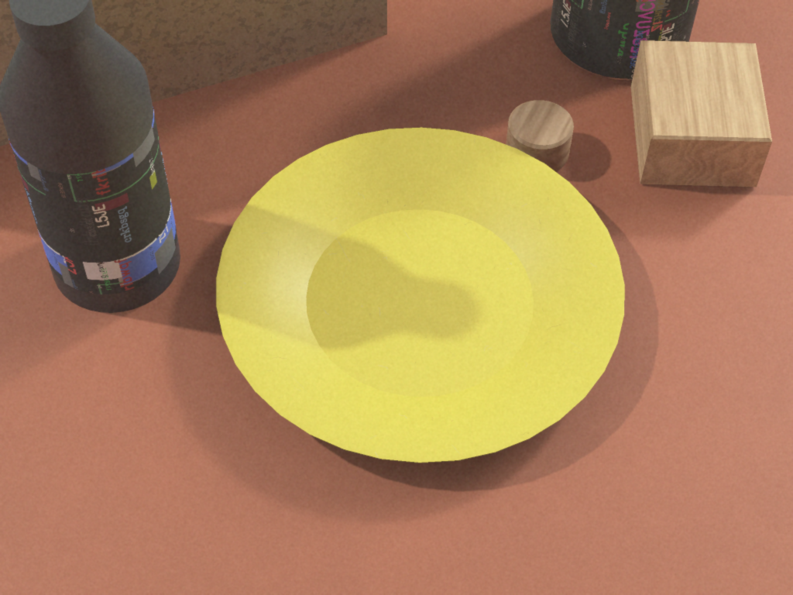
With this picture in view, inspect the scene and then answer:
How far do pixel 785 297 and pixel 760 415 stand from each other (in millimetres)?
67

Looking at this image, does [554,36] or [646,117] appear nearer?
[646,117]

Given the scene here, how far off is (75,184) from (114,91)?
1.74 inches

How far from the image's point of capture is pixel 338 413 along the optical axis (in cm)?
61.0

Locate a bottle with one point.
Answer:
[89, 157]

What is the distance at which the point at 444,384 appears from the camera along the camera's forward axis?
0.630m

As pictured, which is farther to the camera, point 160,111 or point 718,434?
point 160,111

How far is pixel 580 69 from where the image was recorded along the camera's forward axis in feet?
2.446

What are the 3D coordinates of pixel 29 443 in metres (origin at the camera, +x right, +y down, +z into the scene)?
(-0.159, 0.063, 0.615)

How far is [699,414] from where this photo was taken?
0.627m

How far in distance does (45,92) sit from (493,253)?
0.227m

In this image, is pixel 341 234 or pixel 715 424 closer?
pixel 715 424

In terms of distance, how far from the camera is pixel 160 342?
64.5 cm

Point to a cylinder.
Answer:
(541, 132)

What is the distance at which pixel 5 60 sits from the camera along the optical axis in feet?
2.195

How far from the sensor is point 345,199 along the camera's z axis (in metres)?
0.682

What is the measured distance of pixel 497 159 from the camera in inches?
27.12

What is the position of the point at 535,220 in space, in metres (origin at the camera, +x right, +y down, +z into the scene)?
(0.066, -0.037, 0.674)

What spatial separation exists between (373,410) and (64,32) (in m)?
0.205
